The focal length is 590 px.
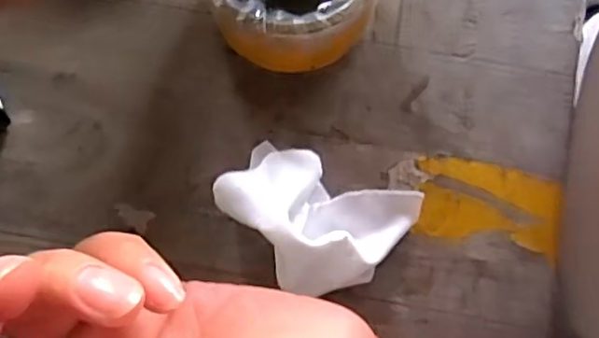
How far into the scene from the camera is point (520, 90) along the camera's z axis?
29.9cm

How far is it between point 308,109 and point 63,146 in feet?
0.403

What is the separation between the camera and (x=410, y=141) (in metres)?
0.295

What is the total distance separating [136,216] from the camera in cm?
28.7

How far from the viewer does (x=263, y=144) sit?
0.294 m

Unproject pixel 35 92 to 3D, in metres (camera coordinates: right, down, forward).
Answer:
(-0.132, -0.038, 0.298)

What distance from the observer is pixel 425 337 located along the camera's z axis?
27.7cm

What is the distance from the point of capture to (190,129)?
11.74 inches

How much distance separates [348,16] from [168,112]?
4.13 inches

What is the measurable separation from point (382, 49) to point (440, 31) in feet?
0.104

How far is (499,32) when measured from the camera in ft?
0.997

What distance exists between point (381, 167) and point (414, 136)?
2.3 cm

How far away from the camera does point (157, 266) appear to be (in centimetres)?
15.8

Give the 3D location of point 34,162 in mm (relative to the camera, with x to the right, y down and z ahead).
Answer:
(-131, -3, 292)

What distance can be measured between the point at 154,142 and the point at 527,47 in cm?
19.5

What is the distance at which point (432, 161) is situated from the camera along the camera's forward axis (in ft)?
0.961

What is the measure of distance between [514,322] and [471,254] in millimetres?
37

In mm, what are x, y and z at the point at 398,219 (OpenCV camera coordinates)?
(47, 24, 281)
